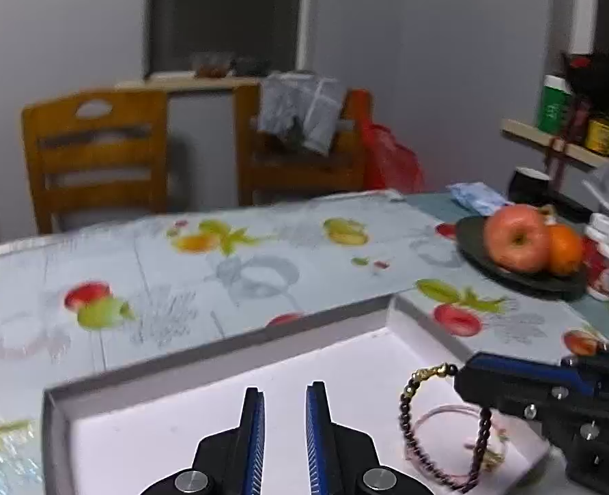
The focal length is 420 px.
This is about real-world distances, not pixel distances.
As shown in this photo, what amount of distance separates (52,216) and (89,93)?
1.191 feet

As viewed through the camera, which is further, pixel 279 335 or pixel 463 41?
pixel 463 41

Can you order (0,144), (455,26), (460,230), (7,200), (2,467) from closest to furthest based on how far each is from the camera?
(2,467), (460,230), (0,144), (7,200), (455,26)

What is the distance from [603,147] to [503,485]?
901mm

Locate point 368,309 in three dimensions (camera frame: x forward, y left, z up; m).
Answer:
(0.354, -0.055, -0.052)

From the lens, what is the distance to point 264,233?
1.787 feet

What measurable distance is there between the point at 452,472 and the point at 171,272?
0.340 metres

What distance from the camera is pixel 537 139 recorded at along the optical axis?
0.945 m

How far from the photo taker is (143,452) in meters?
0.232

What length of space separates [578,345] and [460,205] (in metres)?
0.394

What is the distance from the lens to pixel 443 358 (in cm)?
31.8

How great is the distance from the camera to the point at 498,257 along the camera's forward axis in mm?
460

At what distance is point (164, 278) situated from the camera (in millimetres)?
430

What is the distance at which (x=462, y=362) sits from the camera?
0.302 m

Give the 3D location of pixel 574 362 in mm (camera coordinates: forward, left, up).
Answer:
(157, -123, -48)

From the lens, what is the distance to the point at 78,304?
1.224 ft

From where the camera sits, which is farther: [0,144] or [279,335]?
[0,144]

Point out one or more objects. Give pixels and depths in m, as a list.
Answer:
- grey tray (219, 355): 0.291 m
